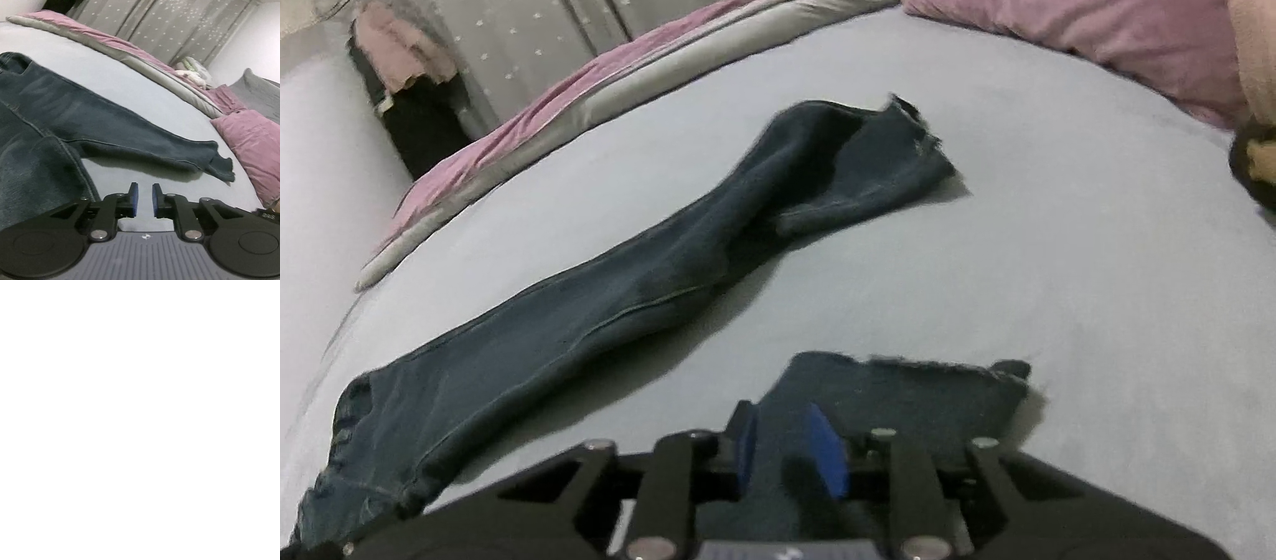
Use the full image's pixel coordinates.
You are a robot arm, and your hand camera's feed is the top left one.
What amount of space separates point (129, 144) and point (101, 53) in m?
0.770

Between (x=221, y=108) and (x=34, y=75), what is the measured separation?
4.099ft

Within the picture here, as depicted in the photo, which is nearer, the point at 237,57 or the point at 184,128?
the point at 184,128

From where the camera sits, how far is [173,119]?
23.34 inches

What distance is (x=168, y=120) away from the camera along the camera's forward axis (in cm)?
55.6

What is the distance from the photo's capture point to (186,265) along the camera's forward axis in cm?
4.0

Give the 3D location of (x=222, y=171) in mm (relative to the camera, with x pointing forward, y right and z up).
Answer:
(456, 262, -98)

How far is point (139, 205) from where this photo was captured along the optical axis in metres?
0.225

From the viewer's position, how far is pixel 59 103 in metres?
0.289

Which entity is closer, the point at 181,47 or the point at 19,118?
the point at 19,118

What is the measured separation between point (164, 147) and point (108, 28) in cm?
217.7

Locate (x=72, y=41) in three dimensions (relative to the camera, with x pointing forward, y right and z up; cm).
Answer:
(76.6, -40.4, 59.2)

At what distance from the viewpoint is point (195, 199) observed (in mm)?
303

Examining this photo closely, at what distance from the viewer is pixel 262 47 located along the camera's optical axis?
1.309 m

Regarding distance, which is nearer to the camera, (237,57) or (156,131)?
(156,131)

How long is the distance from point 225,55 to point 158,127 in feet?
7.593

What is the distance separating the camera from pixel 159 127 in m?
0.427
